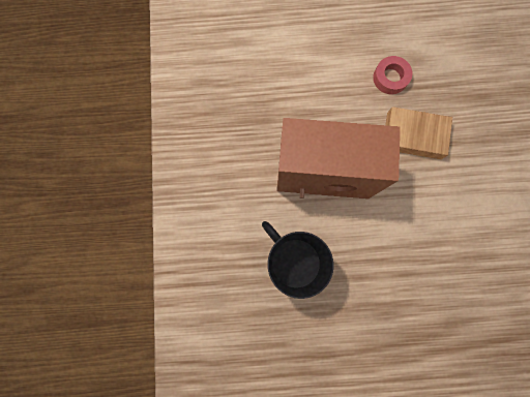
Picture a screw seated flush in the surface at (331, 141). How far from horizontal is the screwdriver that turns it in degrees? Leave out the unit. 90
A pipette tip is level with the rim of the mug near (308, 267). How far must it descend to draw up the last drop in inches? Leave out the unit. 3.5
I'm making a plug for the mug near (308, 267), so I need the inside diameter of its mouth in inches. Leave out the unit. 3.2
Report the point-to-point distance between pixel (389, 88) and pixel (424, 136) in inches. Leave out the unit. 3.9
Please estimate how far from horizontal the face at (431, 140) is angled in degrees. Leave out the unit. 0
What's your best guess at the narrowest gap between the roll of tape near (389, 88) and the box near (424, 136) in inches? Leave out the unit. 1.3
